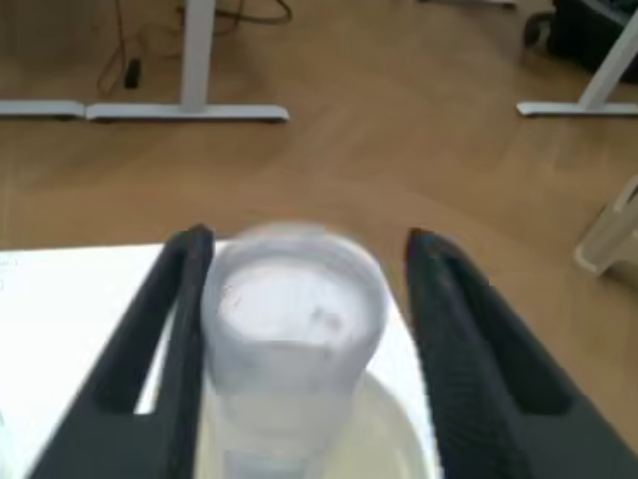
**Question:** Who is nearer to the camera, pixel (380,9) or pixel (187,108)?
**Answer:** Pixel (187,108), it seems.

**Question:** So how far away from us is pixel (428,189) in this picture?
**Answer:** Looks like 5.4ft.

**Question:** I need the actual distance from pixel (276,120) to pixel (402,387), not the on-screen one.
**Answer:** approx 4.9ft

